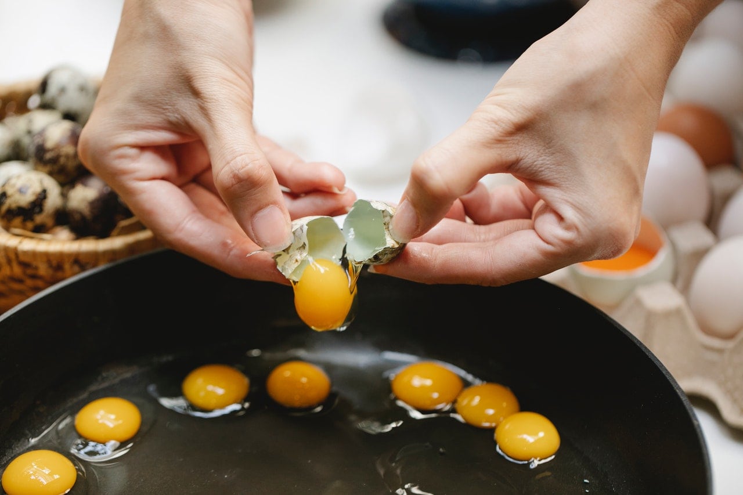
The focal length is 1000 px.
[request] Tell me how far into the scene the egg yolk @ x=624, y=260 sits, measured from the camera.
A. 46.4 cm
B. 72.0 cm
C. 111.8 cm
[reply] A. 46.4 cm
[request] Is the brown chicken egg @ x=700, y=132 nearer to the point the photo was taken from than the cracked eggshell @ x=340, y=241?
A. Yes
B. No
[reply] B. No
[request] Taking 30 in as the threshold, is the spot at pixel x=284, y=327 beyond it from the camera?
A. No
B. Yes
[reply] A. No
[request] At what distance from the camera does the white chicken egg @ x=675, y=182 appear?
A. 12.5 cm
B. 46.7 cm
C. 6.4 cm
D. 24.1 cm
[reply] B. 46.7 cm
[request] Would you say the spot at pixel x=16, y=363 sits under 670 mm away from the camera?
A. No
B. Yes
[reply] B. Yes
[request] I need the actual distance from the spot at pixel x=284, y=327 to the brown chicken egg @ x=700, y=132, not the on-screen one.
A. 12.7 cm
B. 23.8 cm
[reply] B. 23.8 cm
